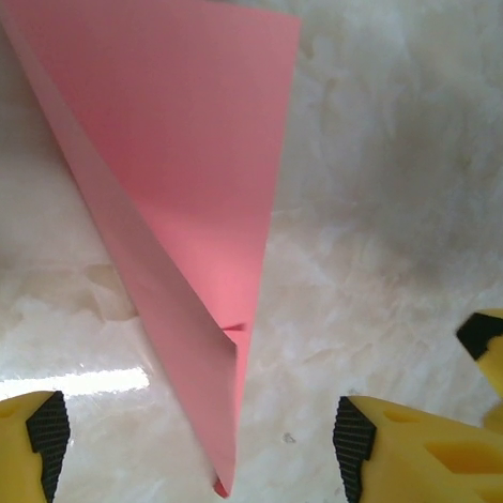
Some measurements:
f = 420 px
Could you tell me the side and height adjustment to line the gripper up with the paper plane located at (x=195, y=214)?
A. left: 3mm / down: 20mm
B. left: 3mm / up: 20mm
B.
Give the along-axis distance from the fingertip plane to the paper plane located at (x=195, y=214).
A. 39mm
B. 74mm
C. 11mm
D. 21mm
B.
